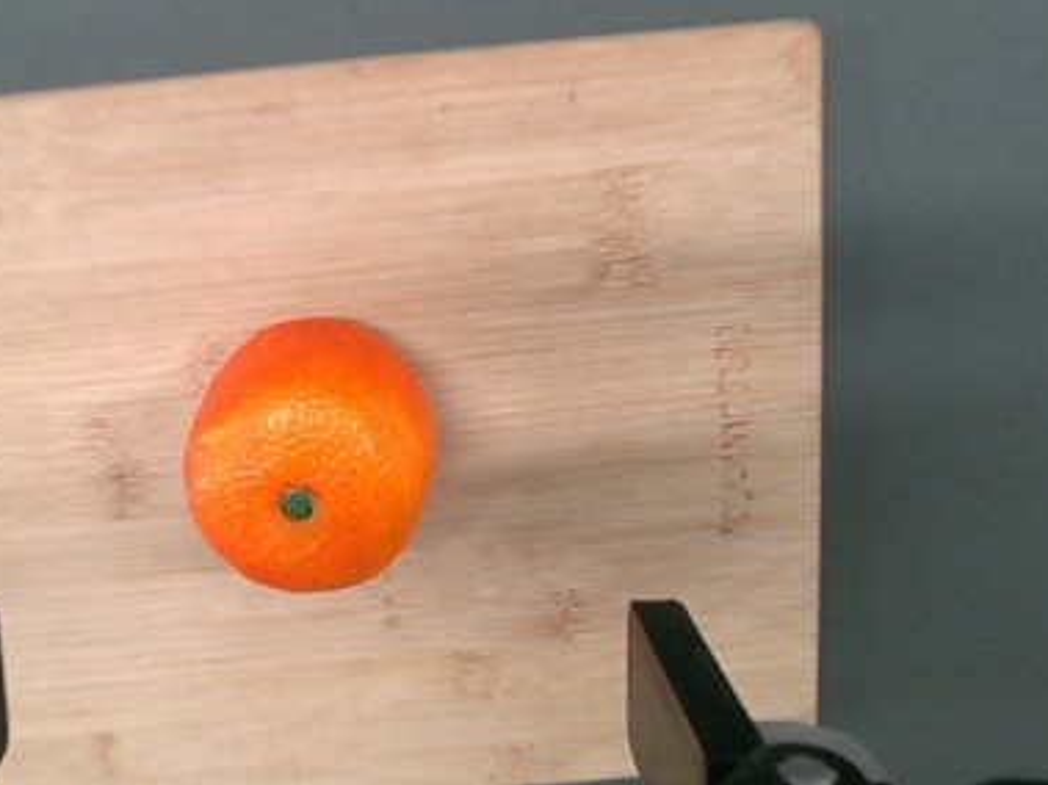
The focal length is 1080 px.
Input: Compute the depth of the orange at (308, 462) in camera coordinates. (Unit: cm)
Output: 26.7 centimeters
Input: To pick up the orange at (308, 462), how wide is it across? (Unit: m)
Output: 0.065 meters
